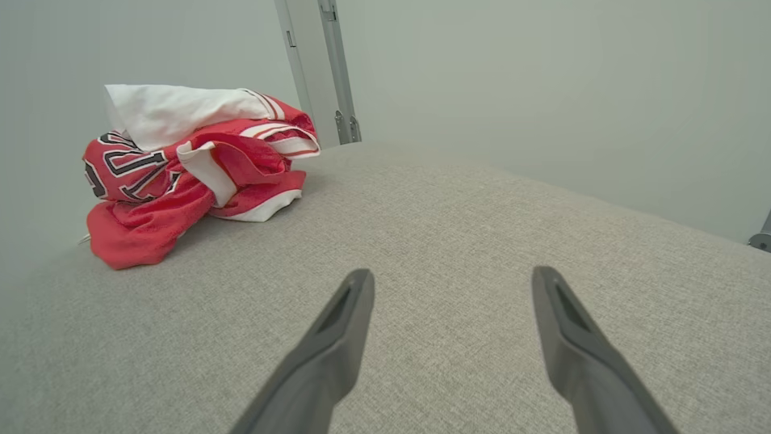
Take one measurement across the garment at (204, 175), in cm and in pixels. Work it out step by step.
Physical size ≈ 17.3 cm
Endpoints: (93, 191), (290, 163)
Size in the image = √((290 - 93)² + (191 - 163)²) = 199 px
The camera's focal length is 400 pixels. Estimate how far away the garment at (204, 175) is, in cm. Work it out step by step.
Distance from the camera = focal length × physical size / size in the image = 400 × 17.3 / 199 = 34.8 cm
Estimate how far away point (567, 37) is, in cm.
57.1
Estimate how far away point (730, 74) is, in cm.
46.7
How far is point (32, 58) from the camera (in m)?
0.585
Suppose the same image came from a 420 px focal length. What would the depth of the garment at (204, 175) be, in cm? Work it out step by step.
Distance from the camera = focal length × physical size / size in the image = 420 × 17.3 / 199 = 36.5 cm
